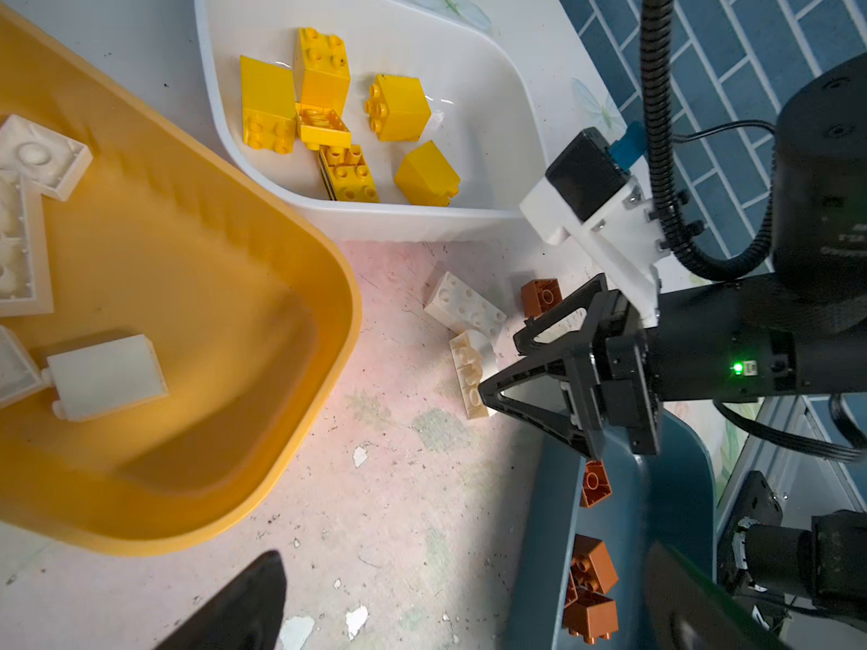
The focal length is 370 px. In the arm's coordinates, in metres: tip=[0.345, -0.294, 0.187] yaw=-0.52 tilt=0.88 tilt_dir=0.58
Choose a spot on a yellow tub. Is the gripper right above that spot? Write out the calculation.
Yellow tub: pixel (183, 259)
Where the gripper would land: (330, 505)
Error right in the picture ≈ -0.101 m
Error up in the picture ≈ 0.138 m
Picture right, in the arm's axes = (cos(yaw), sin(yaw)) = (cos(-0.52), sin(-0.52)) = (0.868, -0.497)
Picture up, in the arm's axes = (-sin(yaw), cos(yaw)) = (0.497, 0.868)
Move = error right × picture right + error up × picture up = -0.101 × (0.868, -0.497) + 0.138 × (0.497, 0.868) = (-0.019, 0.170) m
Target = tip + move = (0.345, -0.294) + (-0.019, 0.170) = (0.326, -0.124) m
Distance to move = √((-0.019)² + 0.170²) = 0.171 m
Lined up (within 0.02 m)? 0.171 ≥ 0.02, so no
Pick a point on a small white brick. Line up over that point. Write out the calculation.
Small white brick: pixel (458, 307)
Where the gripper would land: (330, 505)
Error right in the picture ≈ 0.083 m
Error up in the picture ≈ 0.137 m
Picture right, in the arm's axes = (cos(yaw), sin(yaw)) = (cos(-0.52), sin(-0.52)) = (0.868, -0.497)
Picture up, in the arm's axes = (-sin(yaw), cos(yaw)) = (0.497, 0.868)
Move = error right × picture right + error up × picture up = 0.083 × (0.868, -0.497) + 0.137 × (0.497, 0.868) = (0.140, 0.078) m
Target = tip + move = (0.345, -0.294) + (0.140, 0.078) = (0.485, -0.216) m
Distance to move = √(0.140² + 0.078²) = 0.160 m
Already lined up (within 0.02 m)? 0.160 ≥ 0.02, so no
